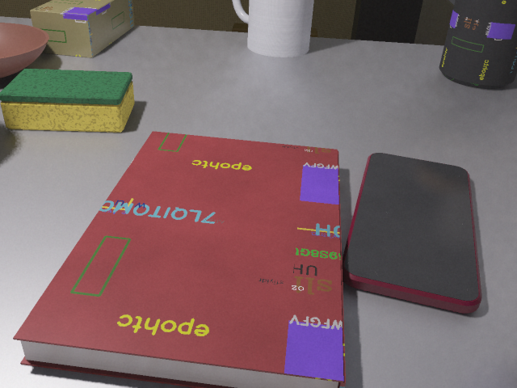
(1) Estimate how far from the lens the box at (82, 25) is. In mm, please. Roughly is fine. Don't use digits.
Solution: five hundred forty-five millimetres
(2) Looking at this photo, is the phone at (414, 234) farther from the camera than pixel (341, 59)? True or false?
Solution: false
(3) Is the separation between the sponge at (68, 100) and the camera under 300 millimetres? True or false?
Solution: false
(4) How much more remote from the camera is pixel (69, 53) than pixel (229, 251) in mm? Roughly is fine. Don't use digits.
Solution: two hundred ninety-five millimetres
